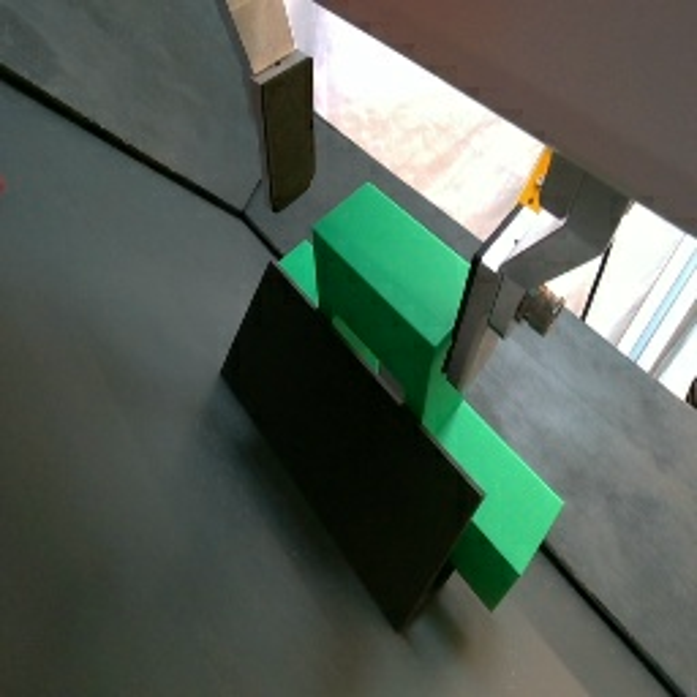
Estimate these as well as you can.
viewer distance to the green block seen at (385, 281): 14.7 cm
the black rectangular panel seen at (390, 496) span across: 5.2 cm
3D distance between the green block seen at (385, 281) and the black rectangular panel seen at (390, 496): 6.0 cm
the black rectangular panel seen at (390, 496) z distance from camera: 15.8 cm
